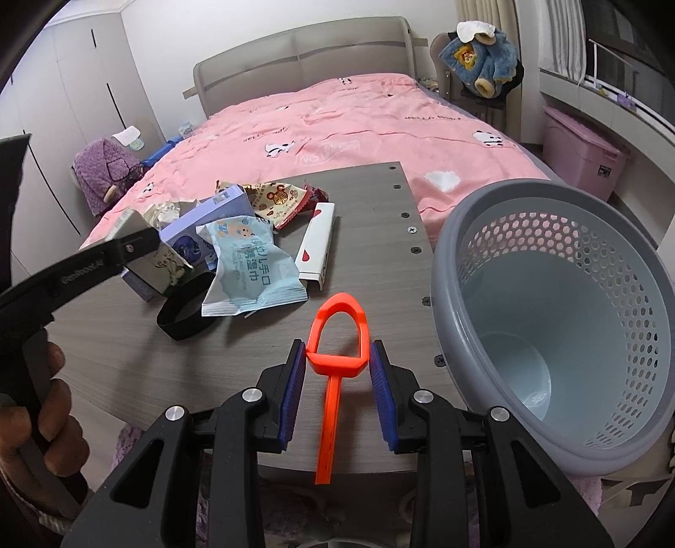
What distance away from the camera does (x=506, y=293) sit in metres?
0.29

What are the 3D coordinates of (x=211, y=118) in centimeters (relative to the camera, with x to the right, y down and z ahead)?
(-100.3, -130.4, 157.2)

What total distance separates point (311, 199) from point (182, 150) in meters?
1.23

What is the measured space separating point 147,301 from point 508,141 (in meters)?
0.86

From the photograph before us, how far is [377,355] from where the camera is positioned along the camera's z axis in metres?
0.11

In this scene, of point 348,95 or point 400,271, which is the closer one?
point 400,271

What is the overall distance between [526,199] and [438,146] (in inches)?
12.62

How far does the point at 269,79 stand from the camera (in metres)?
1.59

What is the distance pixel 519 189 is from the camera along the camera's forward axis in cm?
19.4

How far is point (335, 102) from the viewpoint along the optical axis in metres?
1.00

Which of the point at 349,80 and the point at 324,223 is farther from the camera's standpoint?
the point at 349,80

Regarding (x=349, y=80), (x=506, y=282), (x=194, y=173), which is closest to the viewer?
(x=506, y=282)

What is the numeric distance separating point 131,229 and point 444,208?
1.322 feet

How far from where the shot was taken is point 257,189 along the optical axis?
0.796 feet

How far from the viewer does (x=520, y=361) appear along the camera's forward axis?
1.017 ft

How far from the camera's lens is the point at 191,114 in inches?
73.60

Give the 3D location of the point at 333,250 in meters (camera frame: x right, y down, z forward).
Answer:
(-0.003, -0.026, 0.211)

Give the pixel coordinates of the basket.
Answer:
(561, 311)
